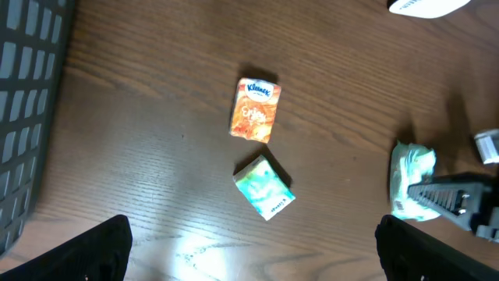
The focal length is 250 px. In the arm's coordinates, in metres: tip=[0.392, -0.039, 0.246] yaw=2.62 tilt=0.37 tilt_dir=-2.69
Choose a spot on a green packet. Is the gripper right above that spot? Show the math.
Green packet: pixel (266, 191)
Where the gripper would land: (211, 137)
Error right in the image: about 0.069 m
Error up in the image: about -0.069 m
Image right, in the arm's axes = (cos(yaw), sin(yaw)) = (cos(2.62), sin(2.62)) = (-0.867, 0.498)
Image up, in the arm's axes = (-sin(yaw), cos(yaw)) = (-0.498, -0.867)
Move = error right * image right + error up * image up = 0.069 * (-0.867, 0.498) + (-0.069) * (-0.498, -0.867) = (-0.025, 0.094) m
Goal = tip + move = (0.392, -0.039) + (-0.025, 0.094) = (0.367, 0.055) m
Length of the move = sqrt((-0.025)^2 + 0.094^2) = 0.097 m
Lined up (within 0.02 m)? 0.097 >= 0.02, so no
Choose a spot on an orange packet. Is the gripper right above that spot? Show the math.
Orange packet: pixel (259, 93)
Where the gripper would land: (211, 137)
Error right in the image: about 0.057 m
Error up in the image: about 0.058 m
Image right, in the arm's axes = (cos(yaw), sin(yaw)) = (cos(2.62), sin(2.62)) = (-0.867, 0.498)
Image up, in the arm's axes = (-sin(yaw), cos(yaw)) = (-0.498, -0.867)
Move = error right * image right + error up * image up = 0.057 * (-0.867, 0.498) + 0.058 * (-0.498, -0.867) = (-0.078, -0.022) m
Goal = tip + move = (0.392, -0.039) + (-0.078, -0.022) = (0.314, -0.061) m
Length of the move = sqrt((-0.078)^2 + (-0.022)^2) = 0.081 m
Lined up (within 0.02 m)? 0.081 >= 0.02, so no
